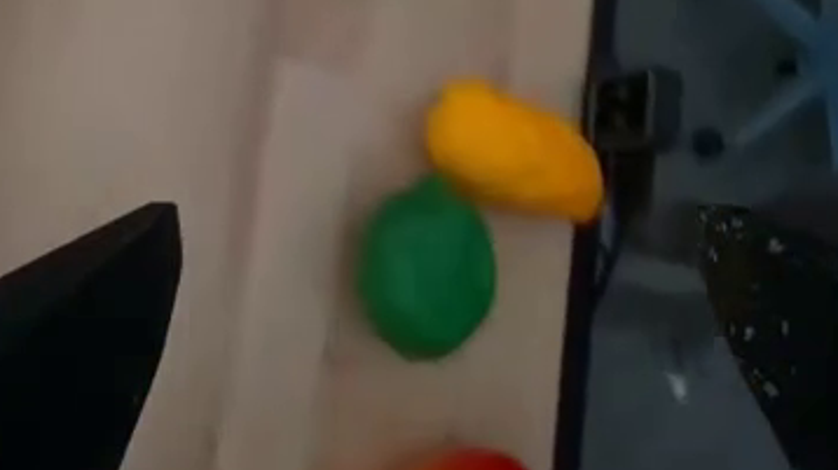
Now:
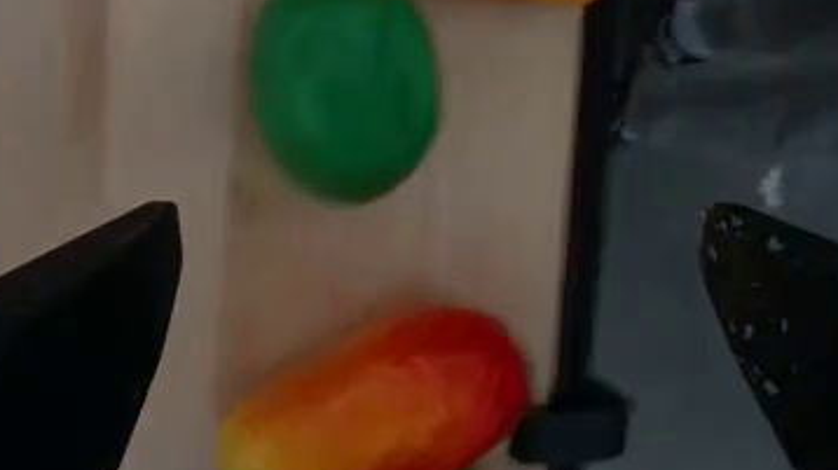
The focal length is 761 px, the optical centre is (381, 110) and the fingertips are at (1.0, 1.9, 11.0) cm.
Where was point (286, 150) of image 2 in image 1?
[381, 317]
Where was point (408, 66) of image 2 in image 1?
[474, 262]
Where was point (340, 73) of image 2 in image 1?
[426, 264]
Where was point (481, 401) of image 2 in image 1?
out of view
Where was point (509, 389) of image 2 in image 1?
out of view
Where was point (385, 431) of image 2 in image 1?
out of view
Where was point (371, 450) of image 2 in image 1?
out of view
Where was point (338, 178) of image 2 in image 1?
[415, 340]
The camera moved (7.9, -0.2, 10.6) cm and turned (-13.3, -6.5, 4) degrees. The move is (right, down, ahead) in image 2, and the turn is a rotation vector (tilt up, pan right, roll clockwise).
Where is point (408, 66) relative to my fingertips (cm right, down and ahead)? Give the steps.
Same point in image 1: (474, 262)
Lens distortion: small
Corrected for the turn = (474, 262) rotated by (13.3, 6.5, -4) degrees = (565, 75)
Parallax in x = 565 - 408 = 157 px
Pixels from centre = 565 - 381 = 184 px
Depth = (focal length * move right - pixels from centre * move ahead) / parallax = (761 * 7.9 - 184 * 10.6) / 157 = (6011.9 - 1950.4) / 157 = 4061.5 / 157 = 25.9 cm
Right of the camera = (x - centre x) * depth / focal length = (408 - 381) * 25.9 / 761 = 0.9 cm
Down from the camera = (y - centre y) * depth / focal length = (66 - 110) * 25.9 / 761 = -1.5 cm
Offset = (right, down, depth) - fingertips = (0.9, -1.5, 25.9) - (1.0, 1.9, 11.0) = (-0.1, -3.4, 14.9) cm
Between the fingers? no
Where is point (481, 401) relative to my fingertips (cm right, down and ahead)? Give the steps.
Same point in image 1: out of view, so can't triangulate
Estimated depth: about 27.5 cm
Right of the camera = (x - centre x) * depth / focal length = (481 - 381) * 27.5 / 761 = 3.6 cm
Down from the camera = (y - centre y) * depth / focal length = (401 - 110) * 27.5 / 761 = 10.5 cm
Offset = (right, down, depth) - fingertips = (3.6, 10.5, 27.5) - (1.0, 1.9, 11.0) = (2.6, 8.6, 16.5) cm
Between the fingers? no
